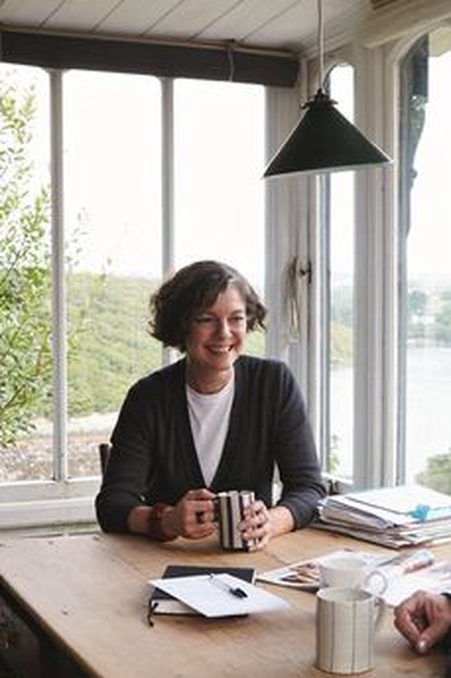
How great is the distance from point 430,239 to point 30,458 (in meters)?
1.63

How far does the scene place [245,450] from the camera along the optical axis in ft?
8.75

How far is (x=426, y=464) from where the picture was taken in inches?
137

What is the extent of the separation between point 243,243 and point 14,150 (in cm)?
98

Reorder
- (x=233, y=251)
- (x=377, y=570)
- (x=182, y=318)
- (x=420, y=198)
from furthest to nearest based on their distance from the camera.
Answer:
(x=233, y=251), (x=420, y=198), (x=182, y=318), (x=377, y=570)

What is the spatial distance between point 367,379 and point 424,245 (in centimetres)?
53

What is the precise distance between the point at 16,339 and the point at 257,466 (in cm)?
145

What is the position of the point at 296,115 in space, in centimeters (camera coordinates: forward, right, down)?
(422, 28, -88)

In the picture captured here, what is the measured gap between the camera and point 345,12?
146 inches

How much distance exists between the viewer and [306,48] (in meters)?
4.09

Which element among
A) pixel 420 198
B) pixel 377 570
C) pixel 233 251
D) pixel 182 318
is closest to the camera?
pixel 377 570

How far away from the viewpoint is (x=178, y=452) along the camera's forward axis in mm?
2648

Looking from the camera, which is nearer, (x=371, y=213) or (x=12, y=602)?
(x=12, y=602)

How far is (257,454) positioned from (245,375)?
0.68 feet

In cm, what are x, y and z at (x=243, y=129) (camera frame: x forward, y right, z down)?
(421, 7, -83)

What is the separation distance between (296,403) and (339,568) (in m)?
1.02

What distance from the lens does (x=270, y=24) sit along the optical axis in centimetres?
384

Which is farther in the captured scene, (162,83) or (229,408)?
(162,83)

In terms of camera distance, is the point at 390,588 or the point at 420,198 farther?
the point at 420,198

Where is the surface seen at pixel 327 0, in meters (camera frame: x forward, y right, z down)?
(3.61, 0.34, -1.14)

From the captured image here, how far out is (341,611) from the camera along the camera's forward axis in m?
1.52

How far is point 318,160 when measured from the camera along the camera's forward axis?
239 cm

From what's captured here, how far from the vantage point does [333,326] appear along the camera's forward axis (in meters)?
4.05
